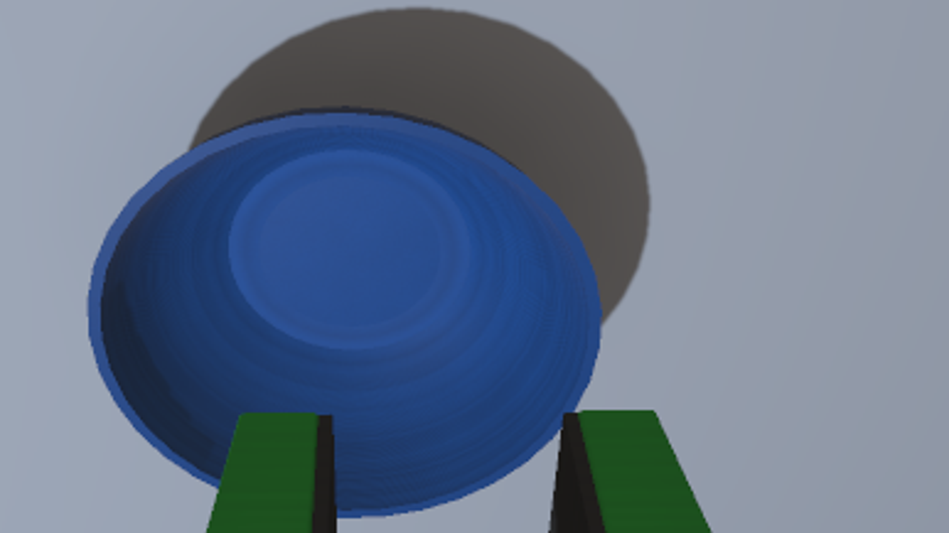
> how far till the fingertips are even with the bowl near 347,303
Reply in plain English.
The along-axis distance from the fingertips to the bowl works out to 138 mm.
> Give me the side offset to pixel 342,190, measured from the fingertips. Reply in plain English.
The side-to-side move that centers the gripper on pixel 342,190 is 17 mm left.
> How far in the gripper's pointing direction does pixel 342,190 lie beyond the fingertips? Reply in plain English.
Pixel 342,190 lies ahead of the gripper tips, along the gripper axis, by 138 mm.
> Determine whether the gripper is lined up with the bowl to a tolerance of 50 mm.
No
